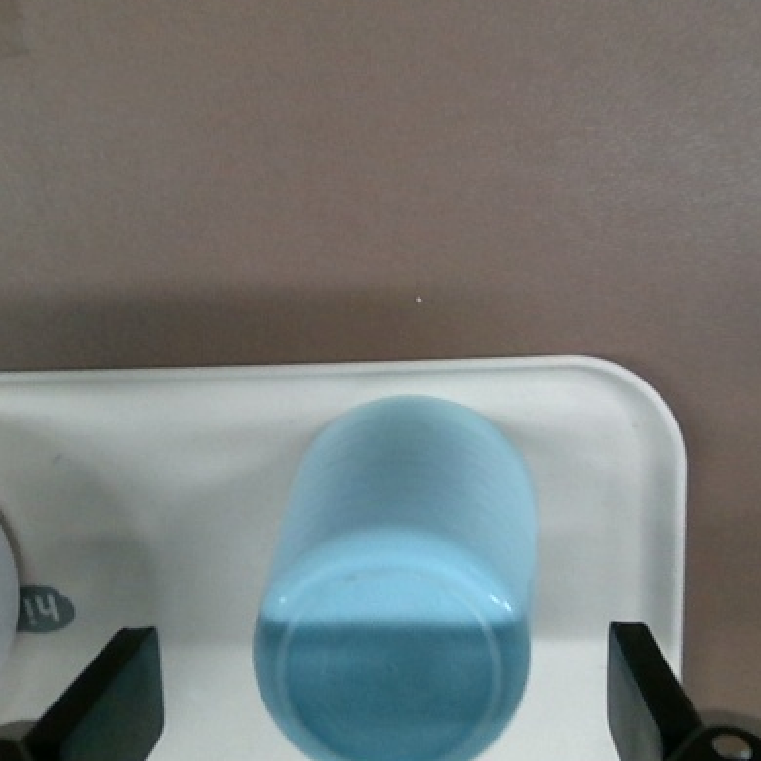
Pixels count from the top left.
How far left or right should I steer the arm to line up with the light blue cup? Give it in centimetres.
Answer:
right by 0.2 cm
